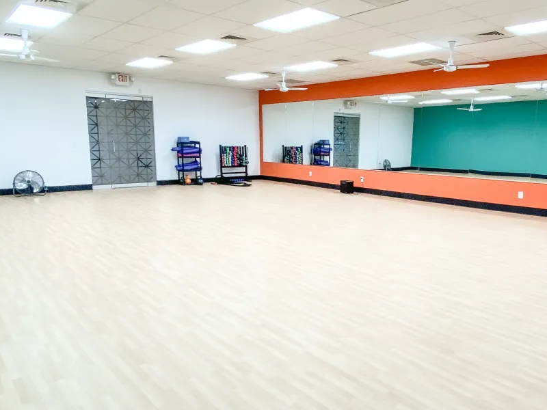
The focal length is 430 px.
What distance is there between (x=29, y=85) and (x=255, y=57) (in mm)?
5033

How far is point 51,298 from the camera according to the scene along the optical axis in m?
3.68

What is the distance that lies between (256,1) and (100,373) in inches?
150

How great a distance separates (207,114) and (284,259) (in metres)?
8.24

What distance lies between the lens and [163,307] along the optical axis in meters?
3.41

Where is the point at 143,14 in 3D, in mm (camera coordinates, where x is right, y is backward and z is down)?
(-1491, -5359, -2242)

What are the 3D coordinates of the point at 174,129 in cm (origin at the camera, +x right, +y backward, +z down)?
(-246, -1161, -194)

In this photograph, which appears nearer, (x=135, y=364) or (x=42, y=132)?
(x=135, y=364)

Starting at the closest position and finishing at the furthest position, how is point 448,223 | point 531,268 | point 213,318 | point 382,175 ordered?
point 213,318 < point 531,268 < point 448,223 < point 382,175

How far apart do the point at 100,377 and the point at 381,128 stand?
10.3 m

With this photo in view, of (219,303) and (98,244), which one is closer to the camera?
(219,303)

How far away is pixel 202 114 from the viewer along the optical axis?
12.0 meters

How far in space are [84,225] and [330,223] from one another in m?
3.50

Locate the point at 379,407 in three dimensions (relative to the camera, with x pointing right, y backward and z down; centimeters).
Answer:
(50, -201, 96)

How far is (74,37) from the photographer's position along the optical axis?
677 centimetres

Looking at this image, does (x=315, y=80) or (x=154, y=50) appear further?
(x=315, y=80)

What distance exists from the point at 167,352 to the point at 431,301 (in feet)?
6.50

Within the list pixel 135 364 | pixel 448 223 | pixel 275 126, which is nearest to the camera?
pixel 135 364

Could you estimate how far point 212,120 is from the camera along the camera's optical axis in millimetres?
12190

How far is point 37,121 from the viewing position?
389 inches

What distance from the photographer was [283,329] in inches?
115

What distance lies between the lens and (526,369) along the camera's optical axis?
2267 mm

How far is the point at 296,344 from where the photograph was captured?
2705mm
